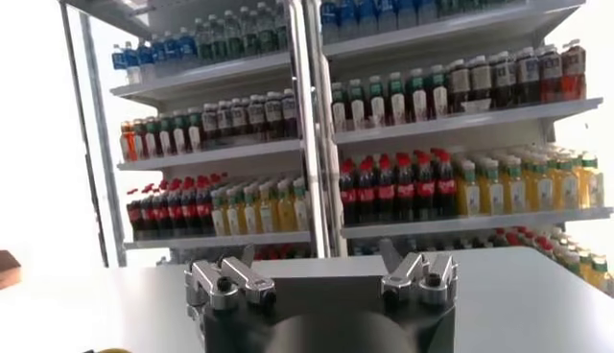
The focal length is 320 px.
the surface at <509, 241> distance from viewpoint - 45.6in
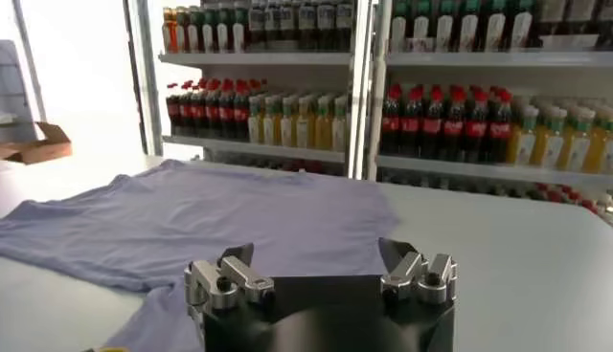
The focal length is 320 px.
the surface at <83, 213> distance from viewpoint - 19.6in
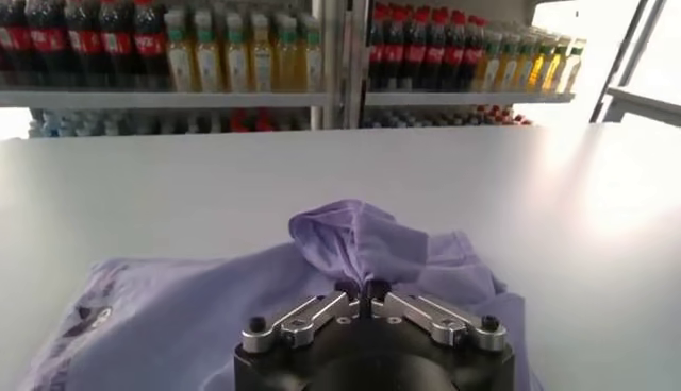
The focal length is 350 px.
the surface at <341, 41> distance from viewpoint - 37.1in
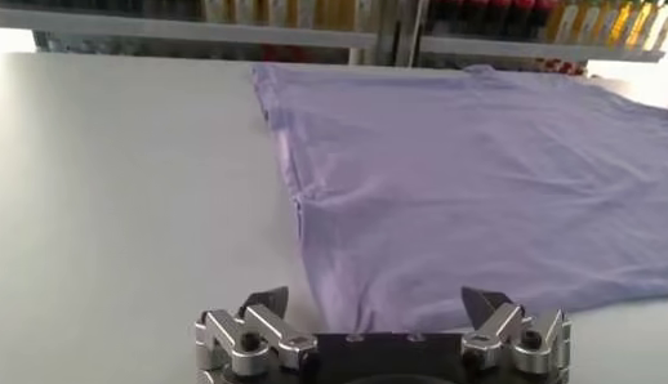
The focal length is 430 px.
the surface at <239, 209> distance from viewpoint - 12.0in
